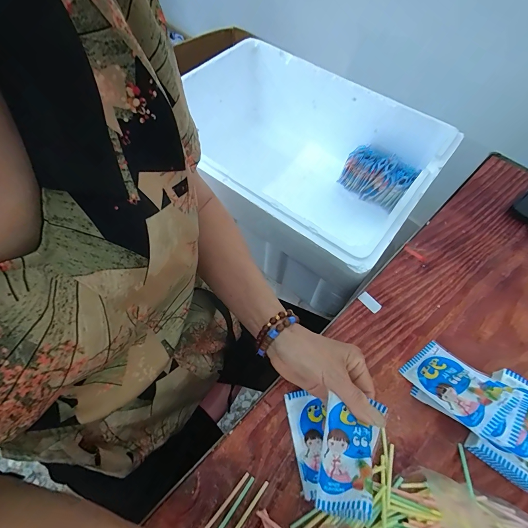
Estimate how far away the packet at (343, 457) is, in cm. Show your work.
Opposite edges: (338, 397), (326, 513)
True size ~ 10.2 cm
Size in the image = sqrt((338 - 326)**2 + (513 - 397)**2) = 117 px
Focal length ~ 300 px
Depth = focal length * true size / size in the image = 300 * 10.2 / 117 = 26.2 cm
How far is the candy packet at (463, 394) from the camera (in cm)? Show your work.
Opposite edges: (402, 366), (527, 432)
True size ~ 17.1 cm
Size in the image = sqrt((527 - 402)**2 + (432 - 366)**2) = 141 px
Depth = focal length * true size / size in the image = 300 * 17.1 / 141 = 36.4 cm
